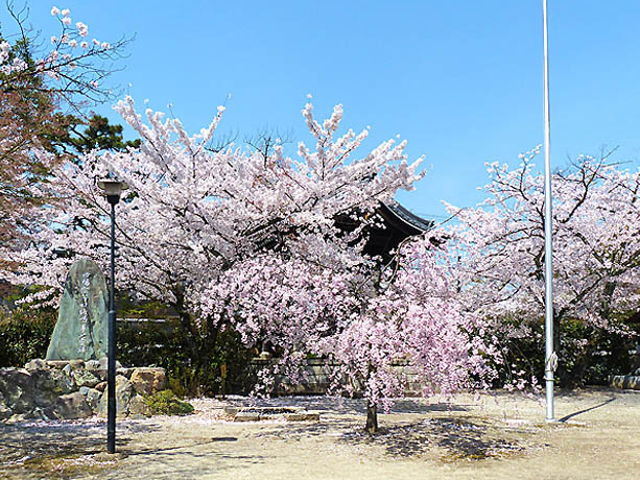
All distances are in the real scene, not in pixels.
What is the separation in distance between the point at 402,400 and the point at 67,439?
793 centimetres

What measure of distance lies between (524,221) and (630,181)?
315 cm

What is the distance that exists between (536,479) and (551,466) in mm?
833

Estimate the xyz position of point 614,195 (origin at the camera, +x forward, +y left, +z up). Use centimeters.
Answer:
(1664, -796, 120)

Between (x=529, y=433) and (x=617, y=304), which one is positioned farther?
(x=617, y=304)

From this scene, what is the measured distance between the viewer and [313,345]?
31.4ft

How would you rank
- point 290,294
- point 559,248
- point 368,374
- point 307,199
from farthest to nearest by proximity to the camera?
point 559,248, point 307,199, point 290,294, point 368,374

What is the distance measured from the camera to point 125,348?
589 inches

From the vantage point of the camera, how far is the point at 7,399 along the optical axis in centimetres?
1167

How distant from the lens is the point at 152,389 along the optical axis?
1269 centimetres

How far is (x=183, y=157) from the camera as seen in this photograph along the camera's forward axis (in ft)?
44.6

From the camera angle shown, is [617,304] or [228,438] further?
[617,304]

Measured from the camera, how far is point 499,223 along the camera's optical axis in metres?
16.3

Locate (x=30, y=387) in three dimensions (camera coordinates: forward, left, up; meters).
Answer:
(11.80, 5.54, -2.83)

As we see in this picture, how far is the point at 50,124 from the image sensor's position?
10.7m

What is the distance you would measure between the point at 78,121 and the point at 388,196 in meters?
11.5

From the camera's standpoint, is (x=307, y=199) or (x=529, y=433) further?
(x=307, y=199)

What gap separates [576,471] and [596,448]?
1825 mm

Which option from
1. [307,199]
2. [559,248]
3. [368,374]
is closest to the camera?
[368,374]

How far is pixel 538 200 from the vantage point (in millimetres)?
15841

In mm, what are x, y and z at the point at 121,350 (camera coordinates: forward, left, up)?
(14909, 4799, -2664)

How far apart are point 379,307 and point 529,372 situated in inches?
423

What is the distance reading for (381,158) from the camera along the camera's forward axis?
13206 millimetres
